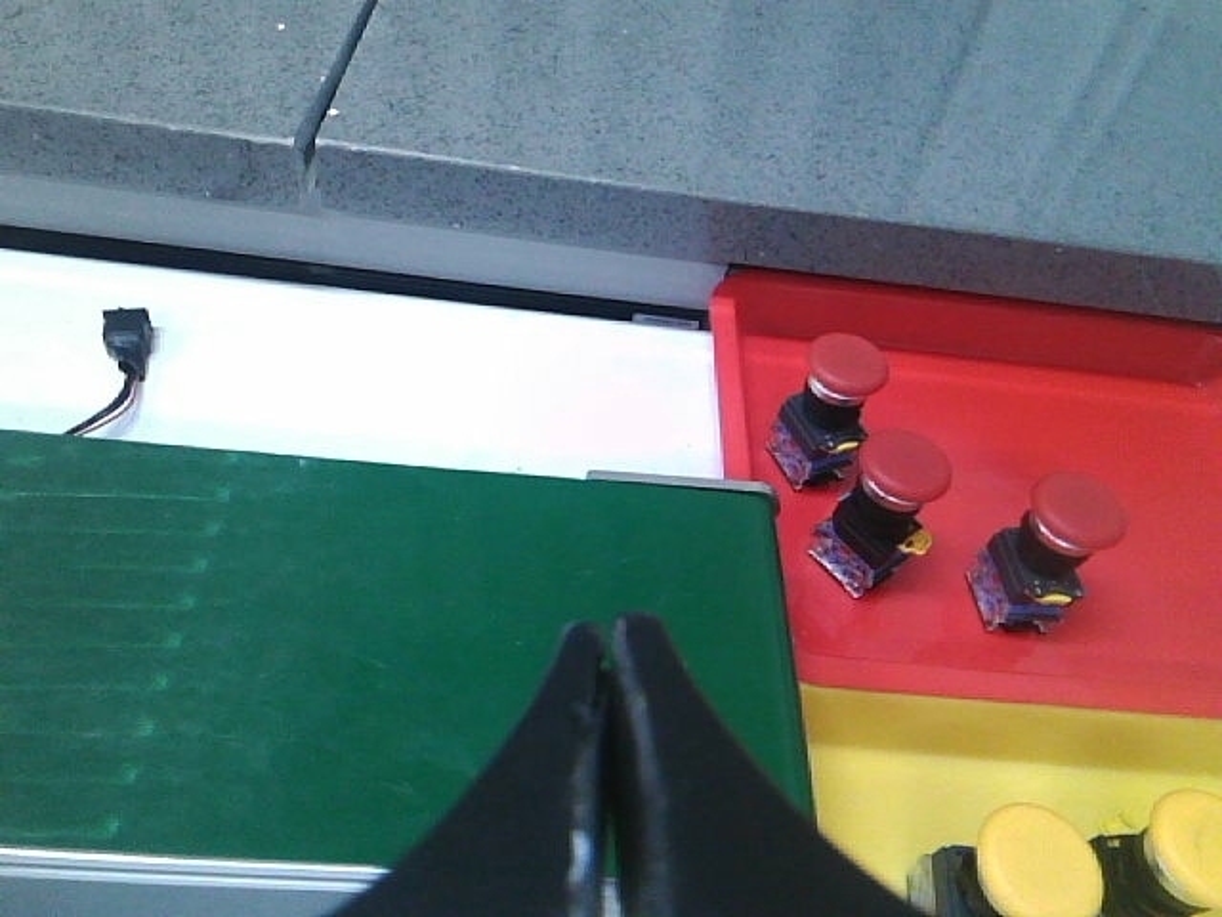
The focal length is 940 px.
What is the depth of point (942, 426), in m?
0.51
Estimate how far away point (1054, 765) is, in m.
0.39
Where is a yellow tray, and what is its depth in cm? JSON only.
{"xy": [909, 768], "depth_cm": 37.9}
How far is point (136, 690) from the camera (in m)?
0.29
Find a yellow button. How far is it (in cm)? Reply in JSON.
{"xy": [1037, 868], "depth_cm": 28.3}
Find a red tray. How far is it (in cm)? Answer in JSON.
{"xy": [1028, 390], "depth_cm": 53.9}
